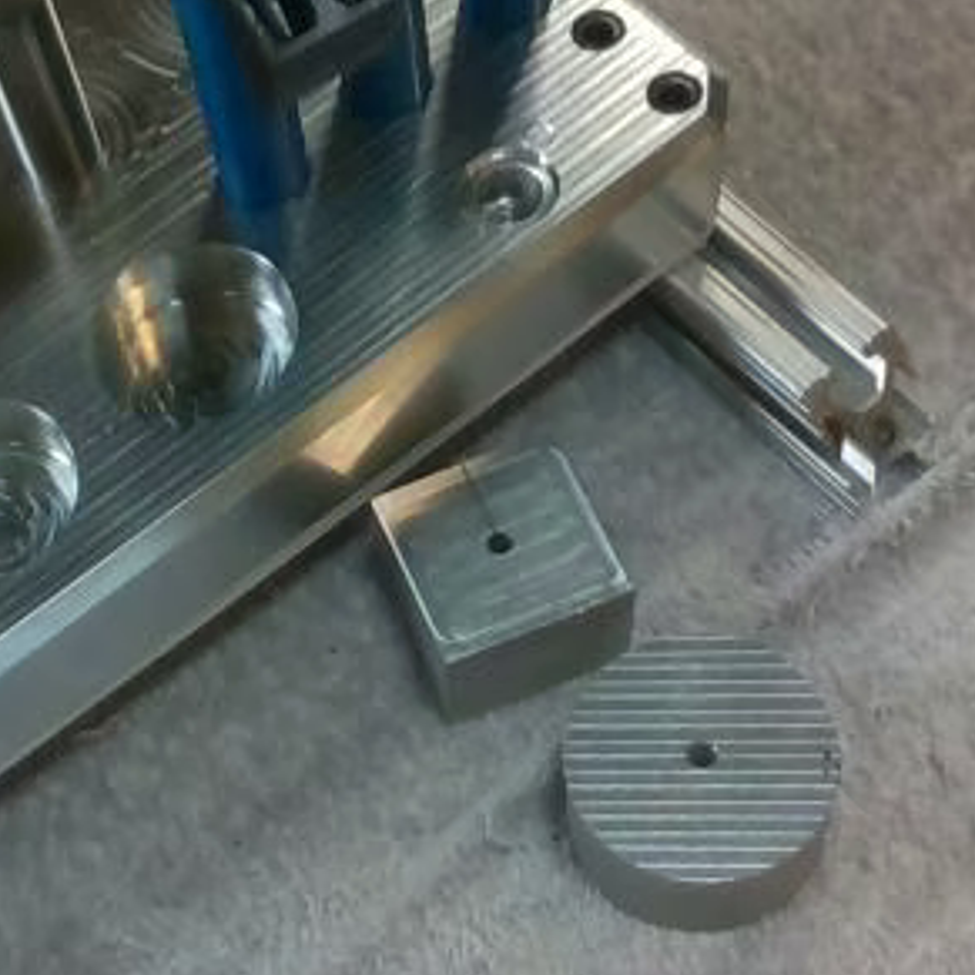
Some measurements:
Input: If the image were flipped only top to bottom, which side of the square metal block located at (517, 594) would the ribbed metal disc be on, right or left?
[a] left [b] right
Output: [b] right
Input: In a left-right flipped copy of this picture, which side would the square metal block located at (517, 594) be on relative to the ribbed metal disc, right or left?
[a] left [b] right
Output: [b] right
